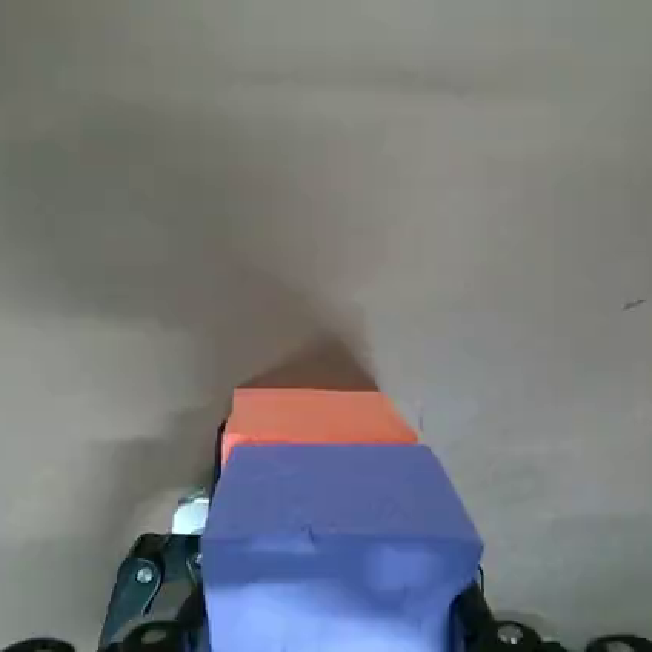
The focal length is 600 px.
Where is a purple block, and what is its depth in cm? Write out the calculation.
Location: (339, 549)
Endpoints: (205, 586), (465, 586)
Size in pixels = 465 - 205 = 260 px
True size ≈ 5.4 cm
Distance from the camera = focal length × true size / size in pixels = 600 × 5.4 / 260 = 12.5 cm
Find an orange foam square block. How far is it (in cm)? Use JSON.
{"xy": [268, 415], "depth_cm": 20.0}
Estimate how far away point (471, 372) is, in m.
0.250
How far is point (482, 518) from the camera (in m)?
0.264
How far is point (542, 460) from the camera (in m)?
0.263
